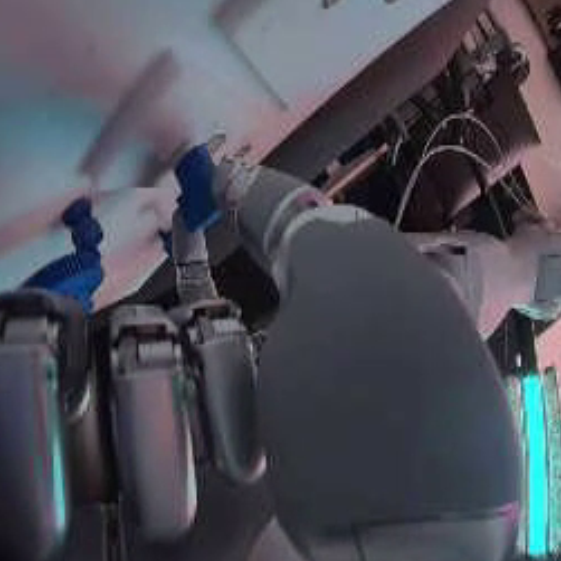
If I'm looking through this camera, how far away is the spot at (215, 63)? 9.9 cm.
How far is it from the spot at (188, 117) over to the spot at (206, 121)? 1.4 cm.
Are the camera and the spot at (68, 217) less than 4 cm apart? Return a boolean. False
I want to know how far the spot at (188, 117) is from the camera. 11.2 cm.
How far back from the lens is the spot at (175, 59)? 8.3 cm.
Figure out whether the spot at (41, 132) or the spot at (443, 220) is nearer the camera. The spot at (41, 132).
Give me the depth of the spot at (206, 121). 12.5 cm.
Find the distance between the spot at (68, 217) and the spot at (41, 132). 5.0 cm.
